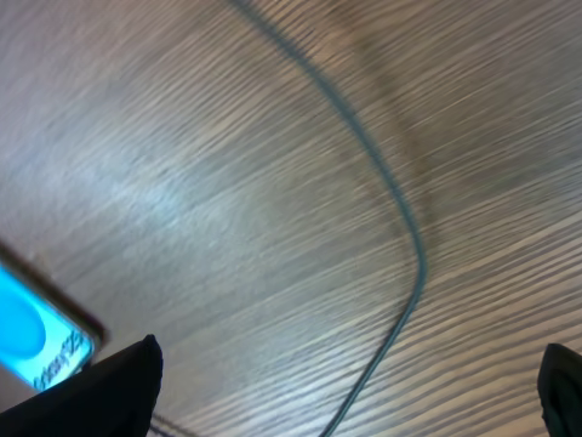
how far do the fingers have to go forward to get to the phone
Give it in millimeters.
117 mm.

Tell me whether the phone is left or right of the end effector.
Left.

